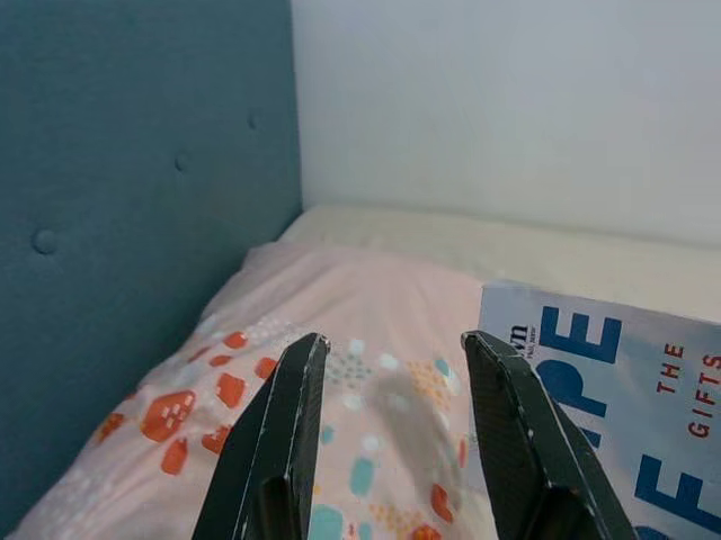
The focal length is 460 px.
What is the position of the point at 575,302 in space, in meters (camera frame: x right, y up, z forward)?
(0.100, -0.015, 0.220)

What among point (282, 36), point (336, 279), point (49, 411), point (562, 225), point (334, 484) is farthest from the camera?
point (562, 225)

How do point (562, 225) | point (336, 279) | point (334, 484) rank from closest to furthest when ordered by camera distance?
point (334, 484) → point (336, 279) → point (562, 225)

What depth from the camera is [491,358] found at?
96 mm

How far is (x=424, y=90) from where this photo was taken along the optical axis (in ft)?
2.939

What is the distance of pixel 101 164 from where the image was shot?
1.497ft

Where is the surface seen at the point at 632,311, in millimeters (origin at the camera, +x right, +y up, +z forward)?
(121, -19, 208)

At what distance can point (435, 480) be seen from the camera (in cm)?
38.6

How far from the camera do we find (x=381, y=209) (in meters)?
1.025

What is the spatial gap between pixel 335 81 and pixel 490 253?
18.00 inches

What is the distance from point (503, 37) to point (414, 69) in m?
0.167

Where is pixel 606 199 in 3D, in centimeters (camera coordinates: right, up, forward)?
(49.3, 14.4, 93.9)

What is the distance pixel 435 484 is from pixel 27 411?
0.365 metres

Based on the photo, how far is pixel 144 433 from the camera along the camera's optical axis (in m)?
0.357

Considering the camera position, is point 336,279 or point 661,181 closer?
point 336,279

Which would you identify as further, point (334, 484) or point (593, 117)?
point (593, 117)

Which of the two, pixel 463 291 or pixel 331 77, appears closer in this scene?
pixel 463 291

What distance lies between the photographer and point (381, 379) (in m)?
0.444

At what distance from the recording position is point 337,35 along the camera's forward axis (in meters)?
0.875

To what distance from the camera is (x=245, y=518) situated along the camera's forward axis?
2.46 inches

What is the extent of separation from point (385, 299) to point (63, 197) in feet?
1.147

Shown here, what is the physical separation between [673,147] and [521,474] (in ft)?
3.287

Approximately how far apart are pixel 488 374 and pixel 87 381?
0.497 m
